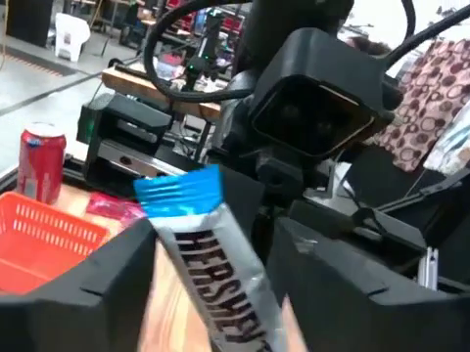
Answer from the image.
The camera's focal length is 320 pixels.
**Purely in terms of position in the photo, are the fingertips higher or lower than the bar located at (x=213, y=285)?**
higher

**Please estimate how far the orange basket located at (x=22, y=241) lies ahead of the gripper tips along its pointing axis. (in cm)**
27.7 cm

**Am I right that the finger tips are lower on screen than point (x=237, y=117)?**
yes

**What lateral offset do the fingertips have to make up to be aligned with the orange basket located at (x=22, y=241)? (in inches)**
left: 9.4 in

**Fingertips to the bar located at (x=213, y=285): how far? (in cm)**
2.1 cm

